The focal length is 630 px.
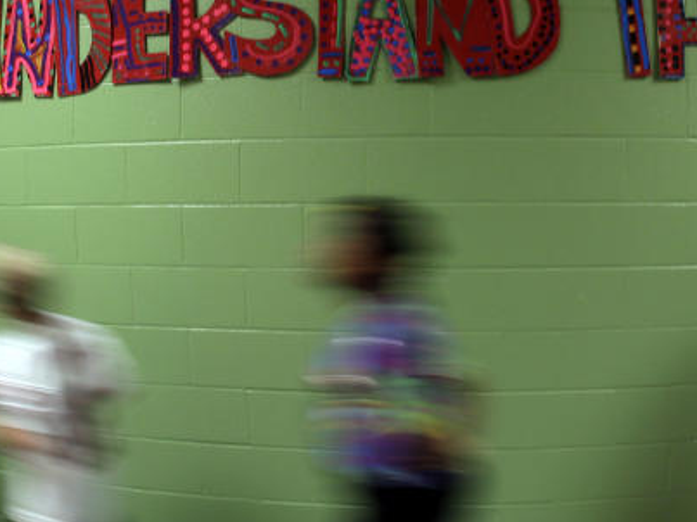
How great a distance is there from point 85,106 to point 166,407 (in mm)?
1146

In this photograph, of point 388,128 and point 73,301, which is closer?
point 388,128

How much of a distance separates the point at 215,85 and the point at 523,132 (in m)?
1.09

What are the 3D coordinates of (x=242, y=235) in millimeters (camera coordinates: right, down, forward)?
(-329, -82, 2376)

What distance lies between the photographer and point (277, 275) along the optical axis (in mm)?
2332

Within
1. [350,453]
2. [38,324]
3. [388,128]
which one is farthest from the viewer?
[388,128]

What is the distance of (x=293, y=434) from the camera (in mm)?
2345

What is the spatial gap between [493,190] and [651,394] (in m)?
0.92

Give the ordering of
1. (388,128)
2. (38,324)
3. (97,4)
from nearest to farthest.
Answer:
1. (38,324)
2. (388,128)
3. (97,4)

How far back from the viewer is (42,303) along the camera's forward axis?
6.71ft

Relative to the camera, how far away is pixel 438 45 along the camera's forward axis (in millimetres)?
2129

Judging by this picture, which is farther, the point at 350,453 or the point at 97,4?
the point at 97,4

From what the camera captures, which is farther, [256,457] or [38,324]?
[256,457]

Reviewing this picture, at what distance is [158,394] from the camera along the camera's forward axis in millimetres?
2545

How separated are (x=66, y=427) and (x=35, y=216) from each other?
1.22m

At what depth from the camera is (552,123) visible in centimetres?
206

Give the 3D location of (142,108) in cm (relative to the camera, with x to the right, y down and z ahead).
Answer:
(-68, -54, 253)

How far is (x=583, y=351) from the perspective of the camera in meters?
2.05

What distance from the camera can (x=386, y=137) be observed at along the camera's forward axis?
2.20 metres

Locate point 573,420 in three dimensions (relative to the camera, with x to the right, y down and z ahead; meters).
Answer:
(0.80, 0.57, 2.07)

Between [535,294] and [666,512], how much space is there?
37.0 inches

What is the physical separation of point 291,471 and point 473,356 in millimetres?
783

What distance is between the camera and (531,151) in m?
2.07
